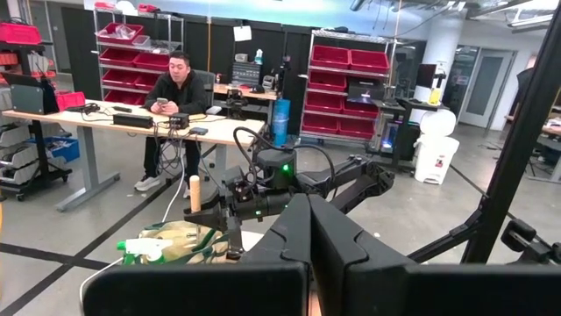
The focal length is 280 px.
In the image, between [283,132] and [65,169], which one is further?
[283,132]

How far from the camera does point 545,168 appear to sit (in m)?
4.494

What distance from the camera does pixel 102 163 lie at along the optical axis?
10.589ft

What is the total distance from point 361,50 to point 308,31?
2.879 ft

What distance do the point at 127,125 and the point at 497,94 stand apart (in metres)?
6.167

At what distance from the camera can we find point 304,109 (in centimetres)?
450.2

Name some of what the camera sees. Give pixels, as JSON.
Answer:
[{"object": "person", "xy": [180, 96]}]

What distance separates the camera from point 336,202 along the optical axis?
70.0 centimetres

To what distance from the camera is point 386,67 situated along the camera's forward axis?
4268 millimetres

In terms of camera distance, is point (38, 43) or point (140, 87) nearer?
point (38, 43)

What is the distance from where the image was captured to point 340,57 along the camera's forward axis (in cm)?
437.9

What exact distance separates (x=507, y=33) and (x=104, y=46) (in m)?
6.864

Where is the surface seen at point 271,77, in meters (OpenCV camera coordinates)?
(-0.187, -1.340, 4.592)

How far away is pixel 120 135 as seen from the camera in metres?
4.172

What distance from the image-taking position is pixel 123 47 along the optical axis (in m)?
4.510

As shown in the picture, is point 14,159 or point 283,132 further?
point 283,132

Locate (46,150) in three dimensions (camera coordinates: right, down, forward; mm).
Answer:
(-2129, -90, 2521)

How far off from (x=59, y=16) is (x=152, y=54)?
1748mm
